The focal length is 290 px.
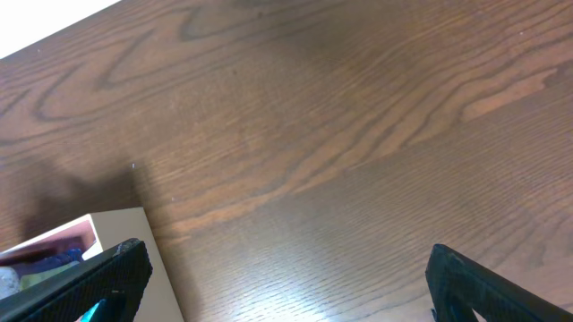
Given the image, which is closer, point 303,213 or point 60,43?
point 303,213

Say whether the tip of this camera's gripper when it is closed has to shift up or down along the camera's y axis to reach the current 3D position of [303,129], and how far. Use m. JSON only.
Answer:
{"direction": "up", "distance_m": 0.073}

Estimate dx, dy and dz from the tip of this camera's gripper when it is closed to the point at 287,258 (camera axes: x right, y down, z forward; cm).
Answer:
(0.5, 8.6, 25.9)

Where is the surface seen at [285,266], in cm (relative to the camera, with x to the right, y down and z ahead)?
(0.2, 13.0, 35.3)

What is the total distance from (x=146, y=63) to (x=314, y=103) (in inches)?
9.43

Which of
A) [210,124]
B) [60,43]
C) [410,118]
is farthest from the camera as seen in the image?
[60,43]

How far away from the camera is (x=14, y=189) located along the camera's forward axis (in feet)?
1.33

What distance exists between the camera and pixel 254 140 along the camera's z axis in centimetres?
37.2

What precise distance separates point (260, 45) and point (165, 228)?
10.63 inches

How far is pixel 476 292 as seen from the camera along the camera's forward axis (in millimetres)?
70

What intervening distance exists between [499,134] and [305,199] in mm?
241

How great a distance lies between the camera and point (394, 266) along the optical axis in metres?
0.34

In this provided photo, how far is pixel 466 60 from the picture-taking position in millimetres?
351

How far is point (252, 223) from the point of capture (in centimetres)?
36.2

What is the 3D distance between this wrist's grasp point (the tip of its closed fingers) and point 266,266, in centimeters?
27.9

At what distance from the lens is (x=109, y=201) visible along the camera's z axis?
0.39 m

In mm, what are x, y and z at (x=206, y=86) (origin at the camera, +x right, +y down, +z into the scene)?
(-103, -98, 386)

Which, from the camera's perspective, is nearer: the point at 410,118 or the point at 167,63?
the point at 410,118

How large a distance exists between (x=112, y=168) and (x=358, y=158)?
326 millimetres

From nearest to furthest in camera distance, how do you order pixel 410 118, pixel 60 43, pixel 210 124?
pixel 410 118, pixel 210 124, pixel 60 43

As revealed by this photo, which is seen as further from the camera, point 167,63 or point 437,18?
point 167,63

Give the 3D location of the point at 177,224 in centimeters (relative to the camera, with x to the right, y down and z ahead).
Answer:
(-13.7, 8.3, 37.3)

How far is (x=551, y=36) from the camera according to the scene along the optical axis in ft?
1.12

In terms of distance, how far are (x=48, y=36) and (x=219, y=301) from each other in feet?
1.46

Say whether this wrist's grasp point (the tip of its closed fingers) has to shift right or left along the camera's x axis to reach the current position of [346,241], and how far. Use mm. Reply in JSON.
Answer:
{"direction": "right", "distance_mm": 75}

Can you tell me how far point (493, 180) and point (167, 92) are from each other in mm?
421

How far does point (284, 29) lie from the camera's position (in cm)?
38.1
